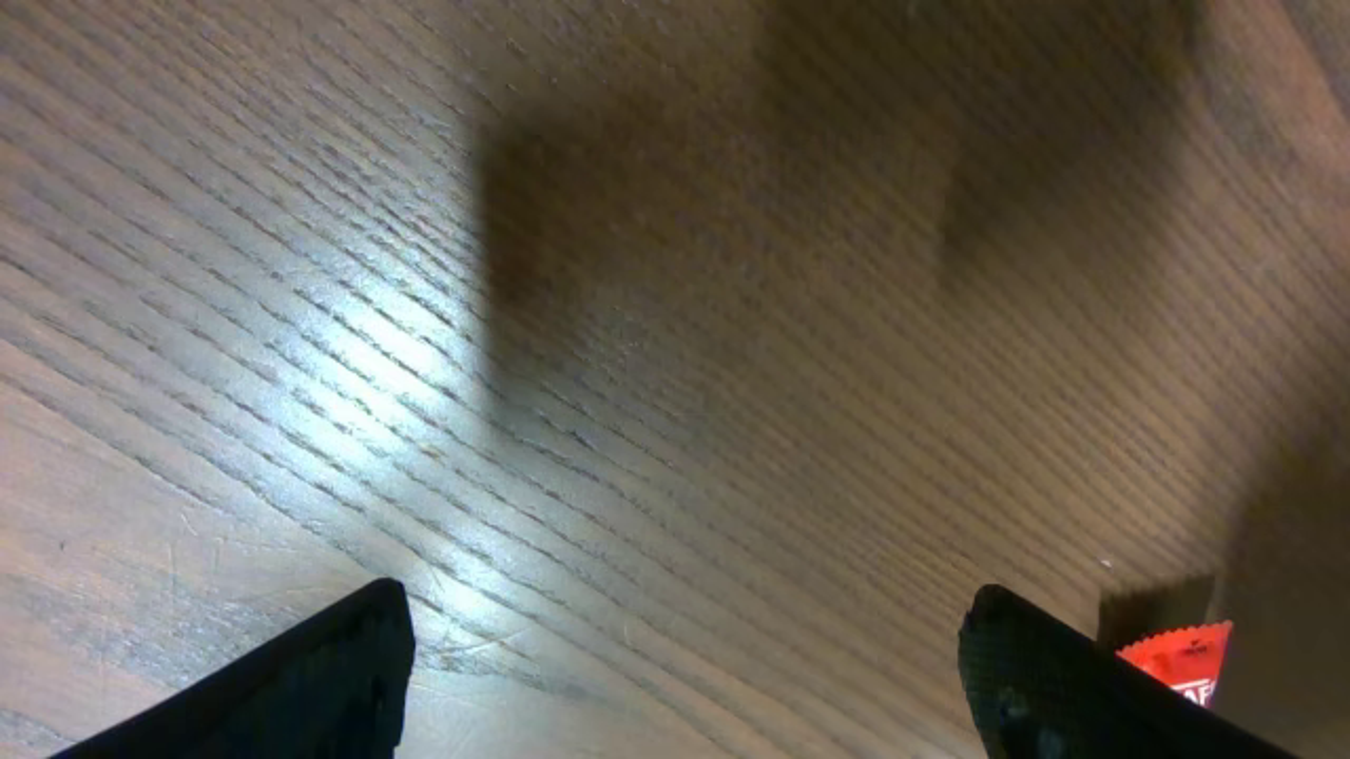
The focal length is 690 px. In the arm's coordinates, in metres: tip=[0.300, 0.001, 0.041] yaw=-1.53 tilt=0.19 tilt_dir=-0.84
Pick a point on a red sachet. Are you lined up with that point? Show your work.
Red sachet: pixel (1178, 654)
Where the gripper would land: (639, 456)
Error right in the picture: about 0.145 m
Error up in the picture: about -0.066 m
Picture right, in the arm's axes = (cos(yaw), sin(yaw)) = (cos(-1.53), sin(-1.53)) = (0.041, -0.999)
Picture up, in the arm's axes = (-sin(yaw), cos(yaw)) = (0.999, 0.041)
Move = error right * picture right + error up * picture up = 0.145 * (0.041, -0.999) + (-0.066) * (0.999, 0.041) = (-0.060, -0.148) m
Goal = tip + move = (0.300, 0.001) + (-0.060, -0.148) = (0.240, -0.147) m
Distance to move = sqrt((-0.060)^2 + (-0.148)^2) = 0.160 m
Lined up (within 0.02 m)? 0.160 >= 0.02, so no
